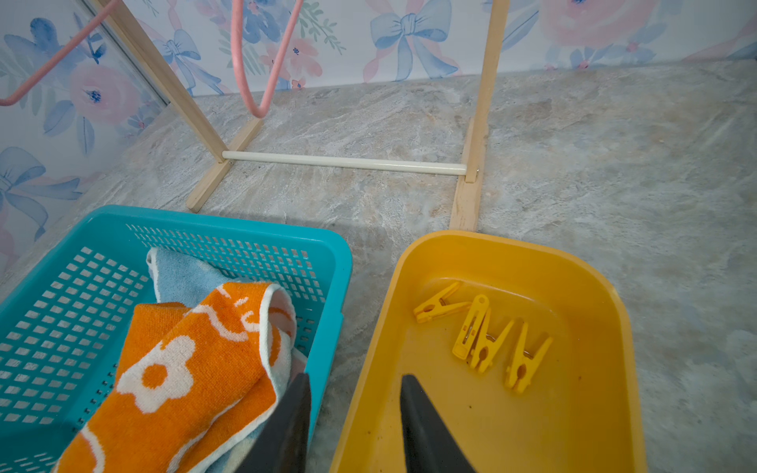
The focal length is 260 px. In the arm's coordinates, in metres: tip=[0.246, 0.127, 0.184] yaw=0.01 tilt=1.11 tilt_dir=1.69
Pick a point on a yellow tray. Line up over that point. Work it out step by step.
Yellow tray: at (573, 430)
Where the gripper would land: (405, 422)
Offset right in the picture ≈ 0.128 m
Offset up in the picture ≈ -0.004 m
Picture right, in the arm's axes = (cos(yaw), sin(yaw)) = (cos(0.01), sin(0.01)) = (1.000, 0.010)
Picture up, in the arm's axes = (-sin(yaw), cos(yaw)) = (-0.010, 1.000)
Move = offset right × picture right + offset up × picture up = 0.128 × (1.000, 0.010) + (-0.004) × (-0.010, 1.000) = (0.128, -0.003) m
Target = tip + move = (0.246, 0.127) + (0.128, -0.003) = (0.374, 0.124) m
Length of the move = √(0.128² + (-0.003)²) = 0.128 m
Lined up to begin with (within 0.02 m)? 0.128 ≥ 0.02, so no
